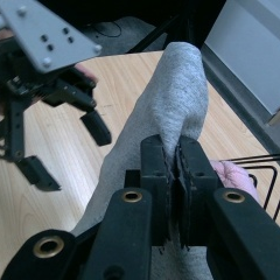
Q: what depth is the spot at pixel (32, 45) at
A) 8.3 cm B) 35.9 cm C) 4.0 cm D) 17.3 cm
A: D
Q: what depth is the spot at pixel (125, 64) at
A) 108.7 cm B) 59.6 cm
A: B
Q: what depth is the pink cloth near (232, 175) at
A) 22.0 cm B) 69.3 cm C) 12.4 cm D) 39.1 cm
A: A
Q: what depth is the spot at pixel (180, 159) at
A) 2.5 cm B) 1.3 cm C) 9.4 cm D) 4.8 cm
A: C
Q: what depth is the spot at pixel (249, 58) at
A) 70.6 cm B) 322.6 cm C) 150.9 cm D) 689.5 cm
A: C
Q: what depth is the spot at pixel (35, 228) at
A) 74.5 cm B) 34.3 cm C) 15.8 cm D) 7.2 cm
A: B
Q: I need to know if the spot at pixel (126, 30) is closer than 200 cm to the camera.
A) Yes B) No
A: A
